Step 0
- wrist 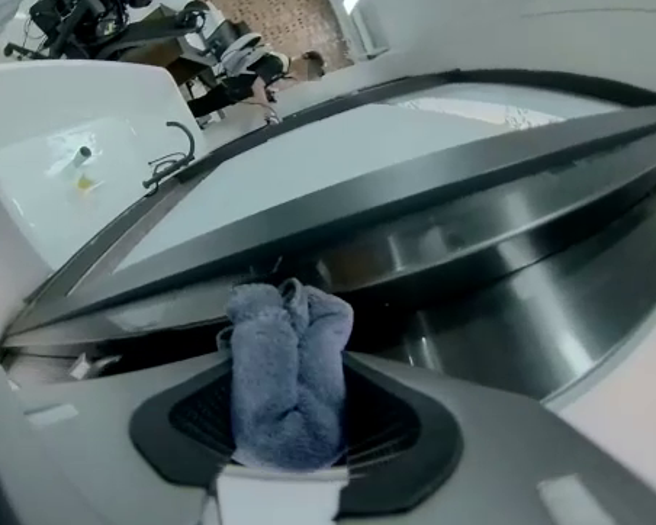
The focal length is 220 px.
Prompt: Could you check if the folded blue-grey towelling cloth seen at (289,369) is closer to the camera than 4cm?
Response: No.

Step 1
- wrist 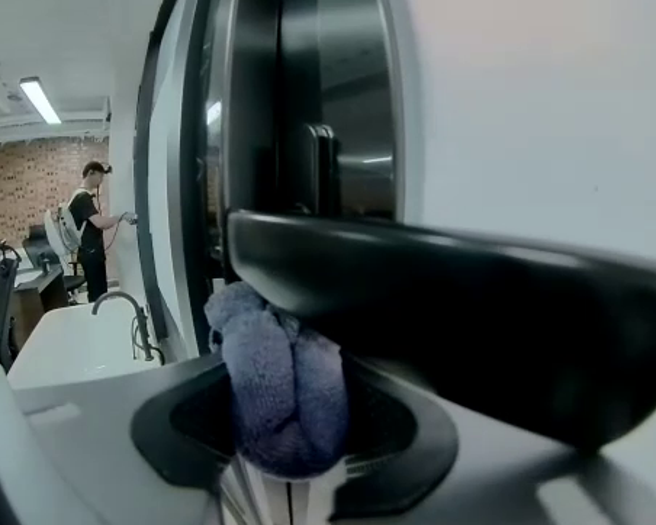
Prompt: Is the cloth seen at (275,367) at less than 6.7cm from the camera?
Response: No.

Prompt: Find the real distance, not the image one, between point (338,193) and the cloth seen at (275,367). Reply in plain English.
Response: About 8.2cm.

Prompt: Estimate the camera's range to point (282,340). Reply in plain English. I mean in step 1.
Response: That's 9.1cm.

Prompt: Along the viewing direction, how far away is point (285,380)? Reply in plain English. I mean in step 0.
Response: Depth: 8.3cm.

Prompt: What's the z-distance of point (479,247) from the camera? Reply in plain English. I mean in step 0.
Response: The depth is 11.0cm.

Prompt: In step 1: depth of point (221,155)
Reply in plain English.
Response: Around 10.2cm.

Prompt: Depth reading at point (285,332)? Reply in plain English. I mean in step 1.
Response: 9.4cm from the camera.

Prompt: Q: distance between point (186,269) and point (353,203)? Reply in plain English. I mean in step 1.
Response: Close to 12.6cm.

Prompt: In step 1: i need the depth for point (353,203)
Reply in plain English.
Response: 9.9cm from the camera.

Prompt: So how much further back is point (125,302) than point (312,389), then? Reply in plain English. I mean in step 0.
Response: Roughly 8.4cm.

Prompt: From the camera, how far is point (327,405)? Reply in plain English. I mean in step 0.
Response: It's about 8.6cm away.

